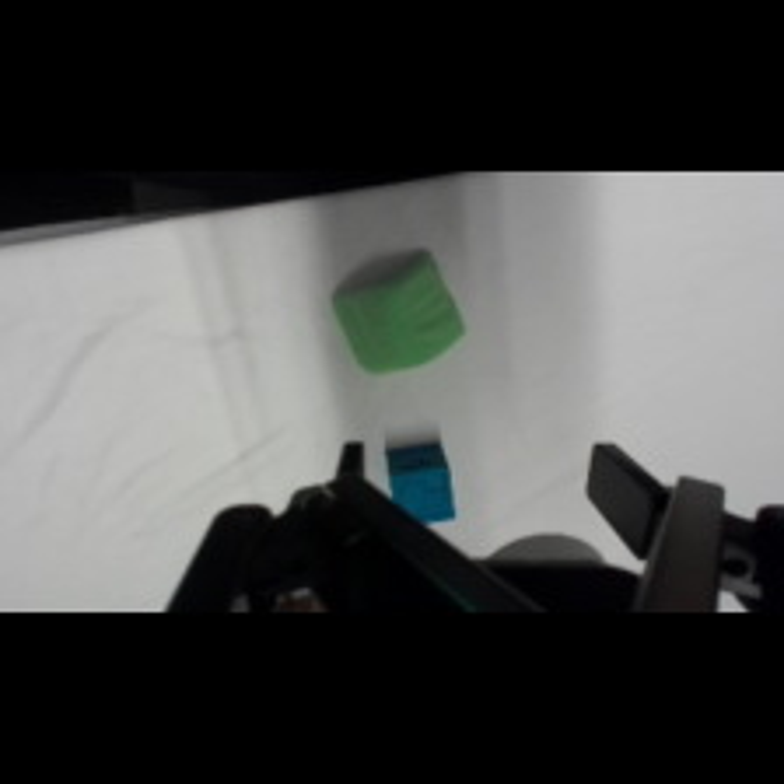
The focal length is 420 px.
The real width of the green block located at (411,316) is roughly 99 mm.
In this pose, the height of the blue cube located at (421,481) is 49 mm.
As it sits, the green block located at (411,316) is 44 mm tall.
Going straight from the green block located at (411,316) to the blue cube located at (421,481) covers 148 mm.
